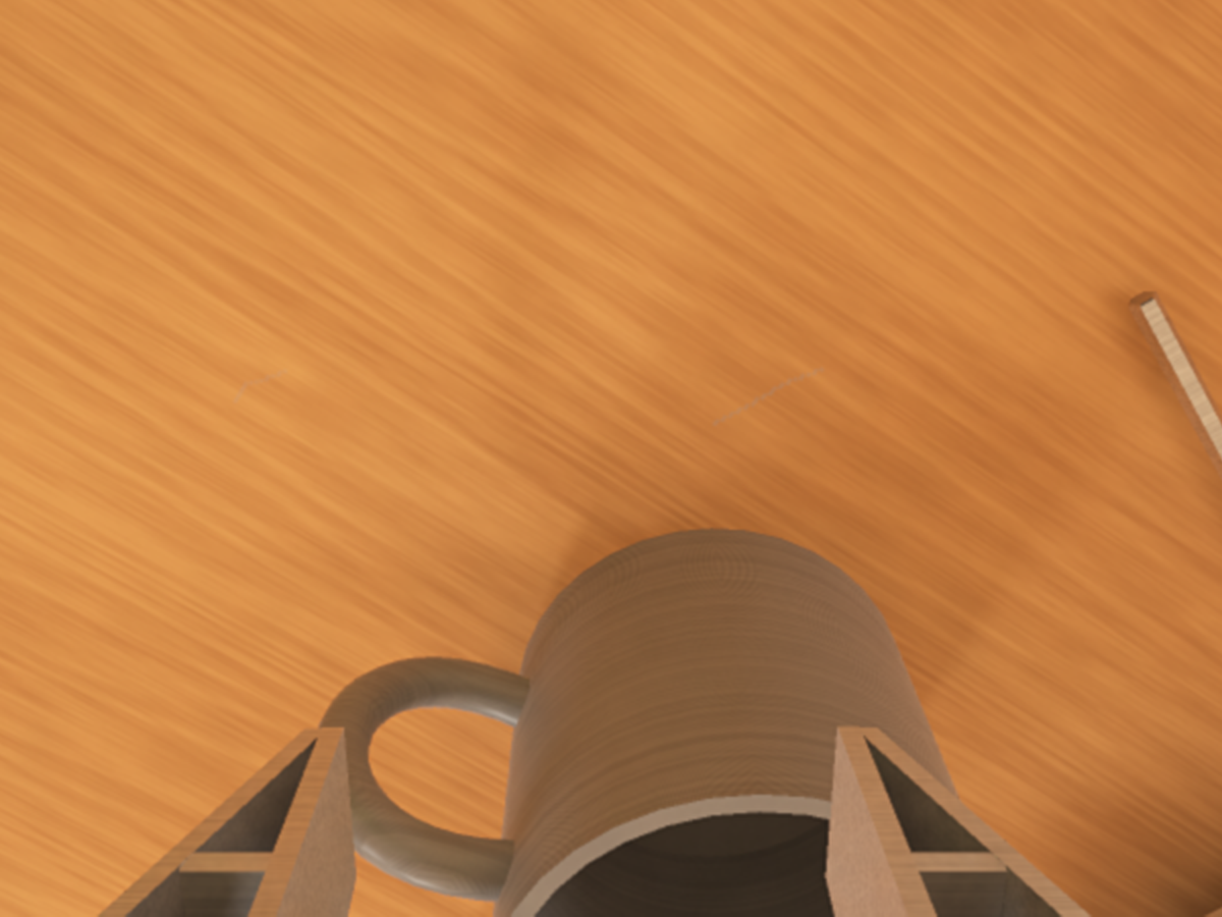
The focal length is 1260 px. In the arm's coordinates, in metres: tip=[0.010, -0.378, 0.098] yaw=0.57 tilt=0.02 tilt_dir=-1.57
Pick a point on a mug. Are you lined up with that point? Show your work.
Mug: at (654, 736)
Where the gripper would land: (596, 271)
Gap right in the image ~ 0.009 m
Gap up in the image ~ -0.058 m
Image right, in the arm's axes = (cos(yaw), sin(yaw)) = (cos(0.57), sin(0.57)) = (0.842, 0.540)
Image up, in the arm's axes = (-sin(yaw), cos(yaw)) = (-0.540, 0.842)
Move = gap right * image right + gap up * image up = 0.009 * (0.842, 0.540) + (-0.058) * (-0.540, 0.842) = (0.039, -0.044) m
Target = tip + move = (0.010, -0.378) + (0.039, -0.044) = (0.049, -0.422) m
Distance to move = sqrt(0.039**2 + (-0.044)**2) = 0.059 m
Lined up (within 0.02 m)? 0.059 >= 0.02, so no
